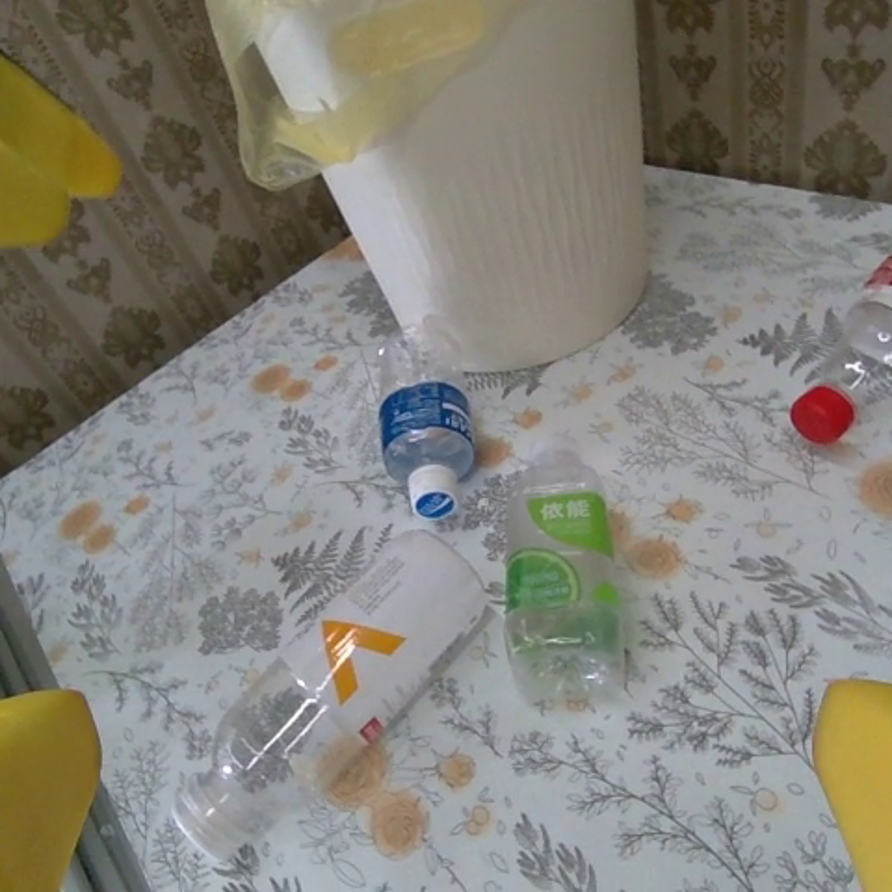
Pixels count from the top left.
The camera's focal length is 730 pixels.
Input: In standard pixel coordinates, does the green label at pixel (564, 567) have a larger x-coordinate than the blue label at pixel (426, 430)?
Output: yes
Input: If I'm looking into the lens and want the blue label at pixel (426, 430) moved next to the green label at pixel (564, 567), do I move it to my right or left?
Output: left
